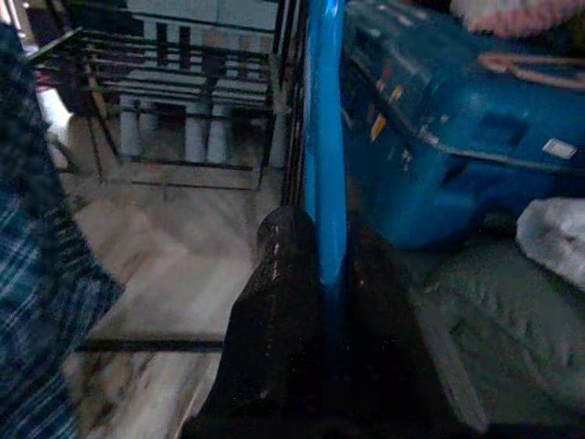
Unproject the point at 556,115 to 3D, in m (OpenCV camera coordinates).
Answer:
(0.302, -0.115, 0.425)

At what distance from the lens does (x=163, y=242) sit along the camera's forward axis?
1055mm

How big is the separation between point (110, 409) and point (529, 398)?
700mm

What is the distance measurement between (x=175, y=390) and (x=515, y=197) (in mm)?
705

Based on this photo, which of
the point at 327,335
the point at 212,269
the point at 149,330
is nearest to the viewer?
the point at 327,335

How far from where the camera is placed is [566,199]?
1.302ft

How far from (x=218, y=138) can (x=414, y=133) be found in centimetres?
103.6

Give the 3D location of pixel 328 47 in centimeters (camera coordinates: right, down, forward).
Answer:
(0.8, -3.8, 8.3)

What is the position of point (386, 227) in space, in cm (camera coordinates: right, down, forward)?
(13.7, 1.7, 54.6)

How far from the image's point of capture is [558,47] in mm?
593

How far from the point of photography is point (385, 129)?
536mm

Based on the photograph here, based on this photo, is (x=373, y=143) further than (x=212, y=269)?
No

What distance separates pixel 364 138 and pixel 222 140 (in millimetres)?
886

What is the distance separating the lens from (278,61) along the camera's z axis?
0.88 meters

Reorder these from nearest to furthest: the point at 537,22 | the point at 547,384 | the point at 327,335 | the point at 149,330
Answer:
1. the point at 327,335
2. the point at 547,384
3. the point at 537,22
4. the point at 149,330

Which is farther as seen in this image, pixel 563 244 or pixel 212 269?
pixel 212 269

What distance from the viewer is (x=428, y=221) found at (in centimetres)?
51.7

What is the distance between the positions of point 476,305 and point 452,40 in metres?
0.35

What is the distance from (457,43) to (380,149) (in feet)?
0.56

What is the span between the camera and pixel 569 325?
1.142 feet

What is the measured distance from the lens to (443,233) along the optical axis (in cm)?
53.2

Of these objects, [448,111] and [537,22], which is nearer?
[448,111]

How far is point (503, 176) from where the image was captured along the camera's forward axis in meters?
0.47
